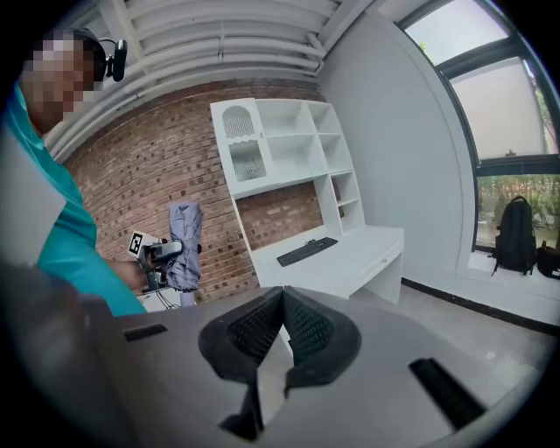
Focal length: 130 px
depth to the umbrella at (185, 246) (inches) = 10.4
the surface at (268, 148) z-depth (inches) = 29.9
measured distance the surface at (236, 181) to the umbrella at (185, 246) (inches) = 21.7
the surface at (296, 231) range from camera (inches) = 48.0
